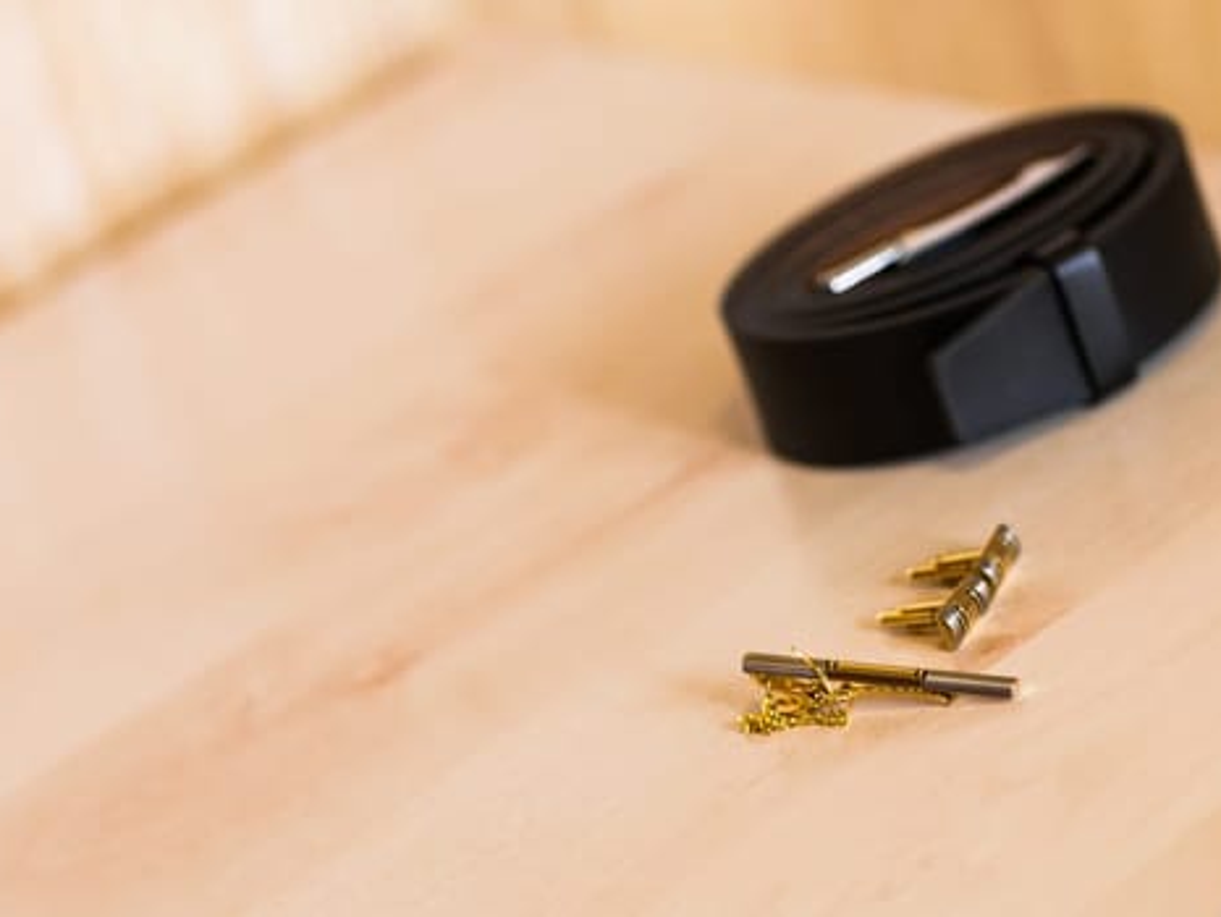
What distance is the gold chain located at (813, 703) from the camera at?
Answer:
737 millimetres
